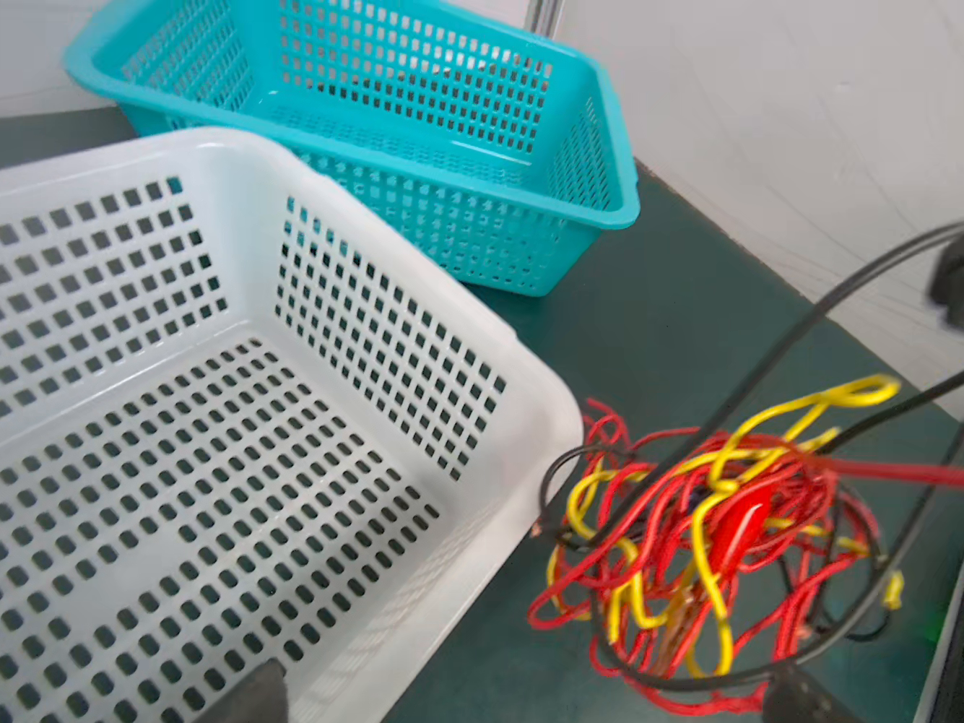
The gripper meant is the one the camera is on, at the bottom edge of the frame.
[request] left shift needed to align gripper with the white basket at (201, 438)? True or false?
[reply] true
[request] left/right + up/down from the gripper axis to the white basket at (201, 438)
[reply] left by 181 millimeters, down by 44 millimeters
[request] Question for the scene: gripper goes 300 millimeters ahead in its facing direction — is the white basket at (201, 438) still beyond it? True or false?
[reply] false
